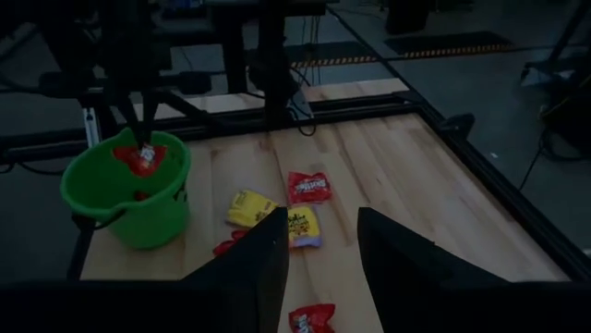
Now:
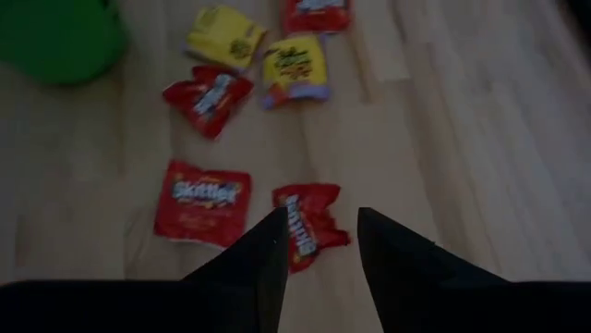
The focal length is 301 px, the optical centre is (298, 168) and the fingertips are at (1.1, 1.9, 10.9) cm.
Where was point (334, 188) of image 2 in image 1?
[331, 306]
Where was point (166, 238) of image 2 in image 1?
out of view
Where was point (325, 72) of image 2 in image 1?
[318, 228]
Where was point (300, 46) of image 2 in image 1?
[300, 213]
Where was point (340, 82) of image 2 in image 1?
[328, 234]
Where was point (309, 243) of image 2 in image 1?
out of view
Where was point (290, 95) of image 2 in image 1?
[296, 245]
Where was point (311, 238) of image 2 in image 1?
out of view
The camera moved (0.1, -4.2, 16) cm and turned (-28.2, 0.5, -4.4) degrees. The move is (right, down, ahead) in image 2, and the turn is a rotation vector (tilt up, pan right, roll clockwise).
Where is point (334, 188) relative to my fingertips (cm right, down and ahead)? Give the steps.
In image 1: (331, 306)
Lens distortion: small
With the camera's turn undone = (331, 306) rotated by (28.2, -0.5, 4.4) degrees = (321, 151)
Shift in y = 151 − 188 = -37 px
Pixels from centre = 151 − 168 = -17 px
Depth = (focal length × move down − pixels from centre × move ahead) / shift = (301 × (-4.2) − (-17) × 16) / (-37) = (-1264.2 − (-272)) / (-37) = -992.2 / (-37) = 26.8 cm
Right of the camera = (x − centre x) × depth / focal length = (334 − 298) × 26.8 / 301 = 3.2 cm
Down from the camera = (y − centre y) × depth / focal length = (188 − 168) × 26.8 / 301 = 1.8 cm
From the fingertips = (right, down, depth) − fingertips = (3.2, 1.8, 26.8) − (1.1, 1.9, 10.9) = (2.1, -0.1, 15.9) cm
Would the fingertips close on that exact spot? no
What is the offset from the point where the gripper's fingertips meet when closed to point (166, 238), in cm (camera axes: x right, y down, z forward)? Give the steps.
In image 1: out of view, so can't triangulate
Estimated depth ≈ 26.9 cm
Right of the camera = (x − centre x) × depth / focal length = (166 − 298) × 26.9 / 301 = -11.8 cm
Down from the camera = (y − centre y) × depth / focal length = (238 − 168) × 26.9 / 301 = 6.3 cm
From the fingertips = (right, down, depth) − fingertips = (-11.8, 6.3, 26.9) − (1.1, 1.9, 10.9) = (-12.9, 4.4, 16.0) cm
Would the fingertips close on that exact spot? no
